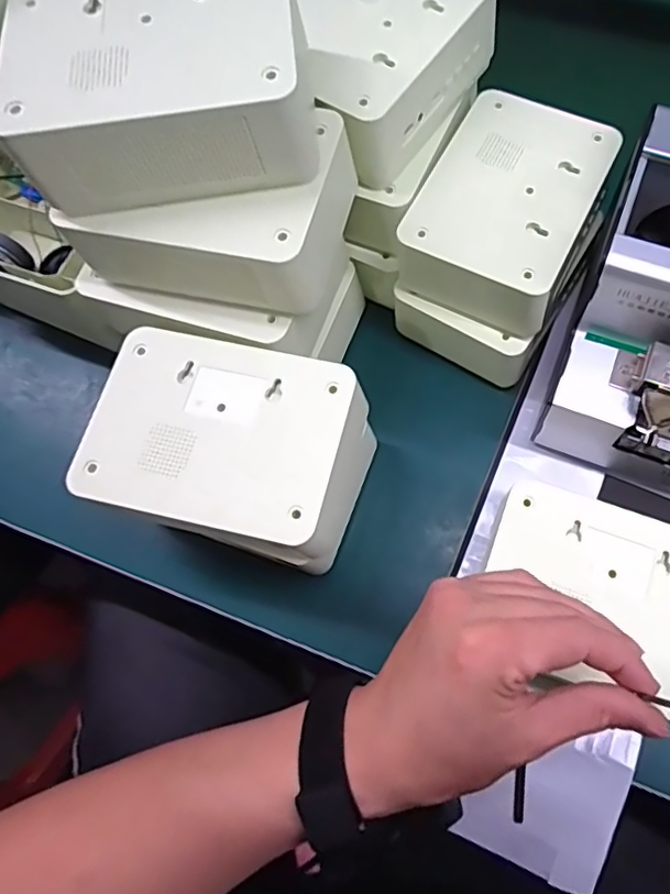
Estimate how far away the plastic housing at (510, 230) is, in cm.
41.2
